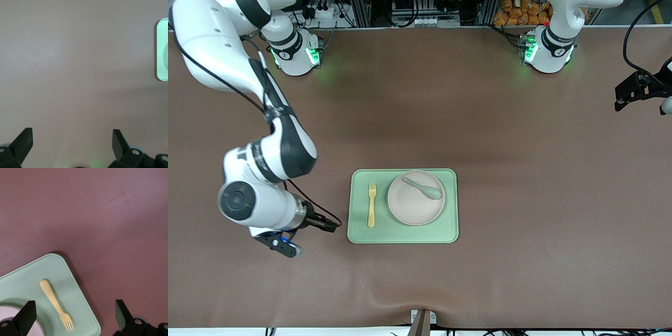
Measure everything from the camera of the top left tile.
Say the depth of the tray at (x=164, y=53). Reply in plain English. Maybe 603 mm.
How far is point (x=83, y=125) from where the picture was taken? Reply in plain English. Approximately 660 mm.
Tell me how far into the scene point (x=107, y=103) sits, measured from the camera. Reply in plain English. Maybe 643 mm.
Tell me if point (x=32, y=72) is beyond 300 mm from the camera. yes
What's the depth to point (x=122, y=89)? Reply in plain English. Point (x=122, y=89) sits about 633 mm away.
